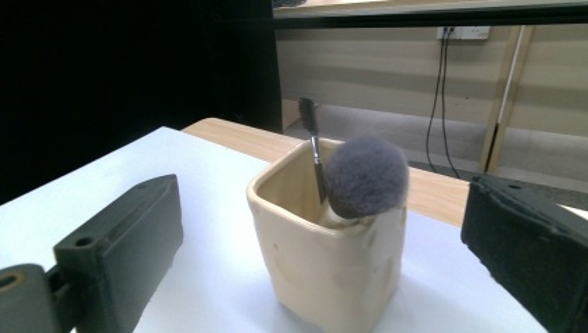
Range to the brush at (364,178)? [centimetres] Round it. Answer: 11 centimetres
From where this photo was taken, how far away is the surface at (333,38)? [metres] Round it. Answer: 1.39 metres
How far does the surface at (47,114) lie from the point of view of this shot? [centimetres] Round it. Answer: 89 centimetres
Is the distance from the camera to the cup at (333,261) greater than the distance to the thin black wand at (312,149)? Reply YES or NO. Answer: NO
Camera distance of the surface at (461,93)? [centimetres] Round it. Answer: 123 centimetres
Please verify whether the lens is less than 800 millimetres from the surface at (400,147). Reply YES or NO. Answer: NO
